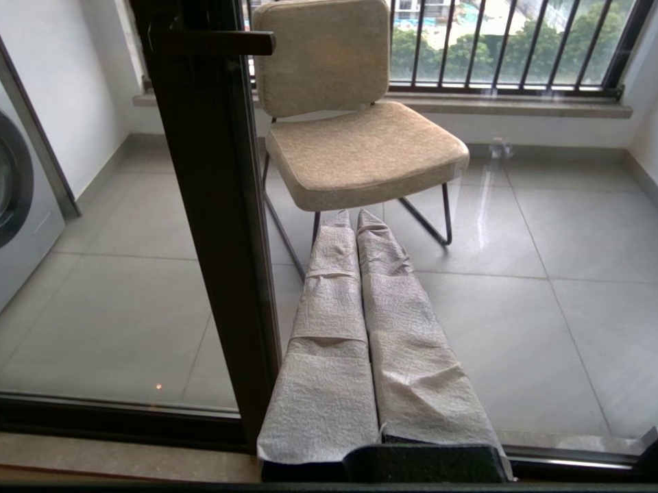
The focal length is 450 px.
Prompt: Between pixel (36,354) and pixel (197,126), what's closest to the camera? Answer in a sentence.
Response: It's pixel (197,126).

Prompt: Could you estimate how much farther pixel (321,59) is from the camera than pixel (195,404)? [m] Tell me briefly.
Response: About 0.37 m further away.

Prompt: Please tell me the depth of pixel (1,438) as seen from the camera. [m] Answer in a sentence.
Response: It's about 1.14 m away.

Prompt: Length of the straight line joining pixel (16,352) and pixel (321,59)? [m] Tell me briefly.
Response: approx 1.42 m

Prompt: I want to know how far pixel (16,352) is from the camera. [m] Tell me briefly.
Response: About 1.39 m.

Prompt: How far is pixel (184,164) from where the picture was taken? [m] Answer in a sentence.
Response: Pixel (184,164) sits about 0.56 m away.

